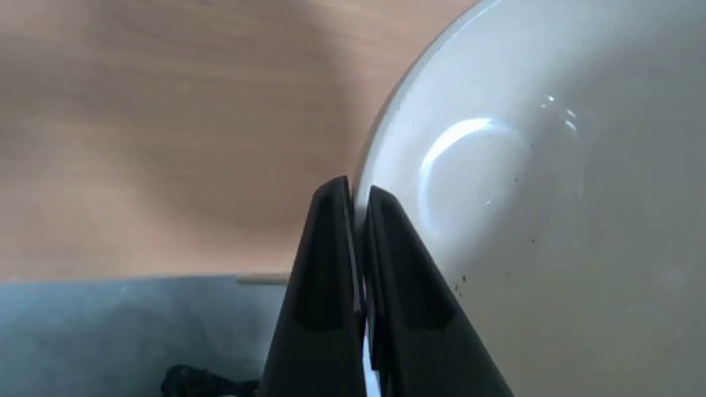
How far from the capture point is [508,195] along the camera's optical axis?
17.6 cm

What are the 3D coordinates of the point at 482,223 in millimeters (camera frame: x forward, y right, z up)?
(175, 50, -10)

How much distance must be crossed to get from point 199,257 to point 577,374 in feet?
0.498

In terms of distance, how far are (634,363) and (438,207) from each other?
0.088 meters

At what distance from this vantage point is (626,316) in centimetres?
16.9

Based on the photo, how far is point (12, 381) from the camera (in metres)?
0.715

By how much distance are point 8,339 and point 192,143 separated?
0.797 metres

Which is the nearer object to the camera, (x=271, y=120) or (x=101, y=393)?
(x=271, y=120)

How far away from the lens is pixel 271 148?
21.4 centimetres

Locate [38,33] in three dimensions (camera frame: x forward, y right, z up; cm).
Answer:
(16.6, -12.2, 6.4)

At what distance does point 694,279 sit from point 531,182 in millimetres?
64

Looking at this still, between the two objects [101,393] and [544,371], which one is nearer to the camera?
[544,371]

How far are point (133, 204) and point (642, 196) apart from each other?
196 mm

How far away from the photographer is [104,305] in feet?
2.658

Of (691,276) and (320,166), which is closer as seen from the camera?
(691,276)

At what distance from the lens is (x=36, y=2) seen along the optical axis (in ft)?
0.550

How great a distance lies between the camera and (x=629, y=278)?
0.172 meters

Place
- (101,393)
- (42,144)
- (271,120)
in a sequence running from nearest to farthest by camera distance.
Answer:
1. (42,144)
2. (271,120)
3. (101,393)

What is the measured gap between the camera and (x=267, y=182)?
20.9 centimetres

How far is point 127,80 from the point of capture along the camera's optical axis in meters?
0.181

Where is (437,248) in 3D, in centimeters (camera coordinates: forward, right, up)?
(16.8, 3.1, -1.9)

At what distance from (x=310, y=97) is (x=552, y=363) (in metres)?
0.163

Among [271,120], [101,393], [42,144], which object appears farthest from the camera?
[101,393]
